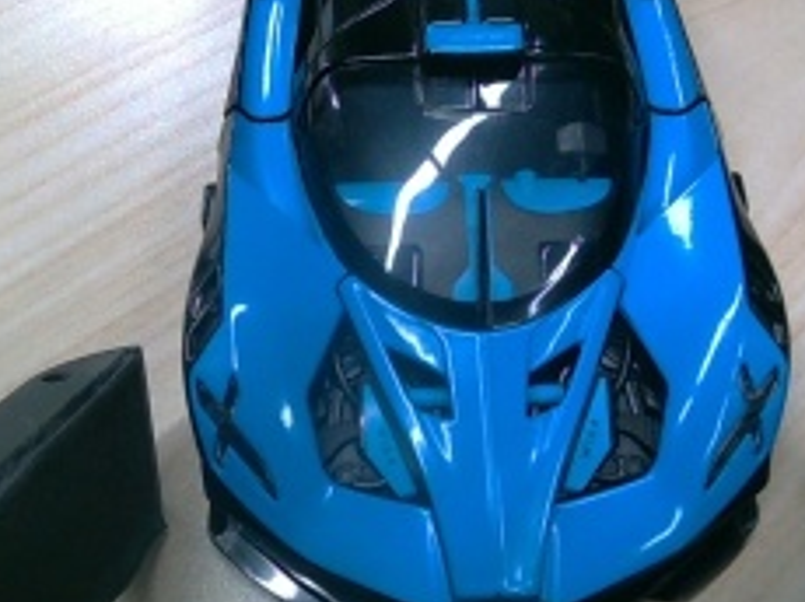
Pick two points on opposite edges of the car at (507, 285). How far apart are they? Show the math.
Real size ≈ 6.5 cm
Opposite edges: (194, 285), (775, 285)
Apparent size = 775 - 194 = 581 px
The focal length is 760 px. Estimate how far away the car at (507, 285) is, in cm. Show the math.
Depth = focal length · real size / apparent size = 760 · 6.5 / 581 = 8.5 cm
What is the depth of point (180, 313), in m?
0.111
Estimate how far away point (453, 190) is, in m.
0.081
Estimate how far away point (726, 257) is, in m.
0.086
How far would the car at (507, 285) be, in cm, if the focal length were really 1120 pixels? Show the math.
Depth = focal length · real size / apparent size = 1120 · 6.5 / 581 = 12.5 cm
